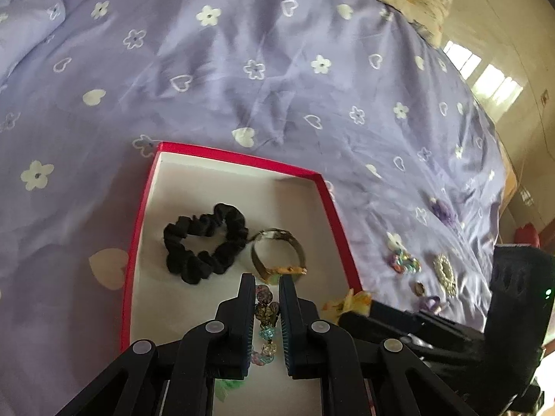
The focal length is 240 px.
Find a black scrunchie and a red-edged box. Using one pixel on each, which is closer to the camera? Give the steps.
Black scrunchie: at (192, 267), depth ~ 18.6 cm
Red-edged box: at (273, 408), depth ~ 14.9 cm
Depths: 14.9 < 18.6
Answer: red-edged box
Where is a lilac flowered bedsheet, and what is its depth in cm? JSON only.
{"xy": [245, 59], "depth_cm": 36.3}
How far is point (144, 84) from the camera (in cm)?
29.7
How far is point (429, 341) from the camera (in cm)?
14.6
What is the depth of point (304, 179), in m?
0.318
